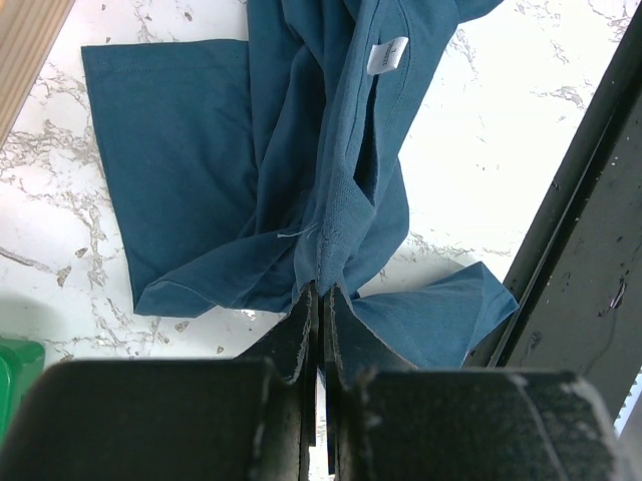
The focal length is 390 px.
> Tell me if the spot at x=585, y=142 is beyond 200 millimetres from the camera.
yes
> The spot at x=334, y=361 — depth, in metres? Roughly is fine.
0.08 metres
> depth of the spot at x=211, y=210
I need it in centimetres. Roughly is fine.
29 centimetres
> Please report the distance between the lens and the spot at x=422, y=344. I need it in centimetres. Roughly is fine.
26 centimetres
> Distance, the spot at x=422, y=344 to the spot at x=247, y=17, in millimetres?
270 millimetres
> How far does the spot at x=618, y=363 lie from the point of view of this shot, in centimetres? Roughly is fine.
34 centimetres
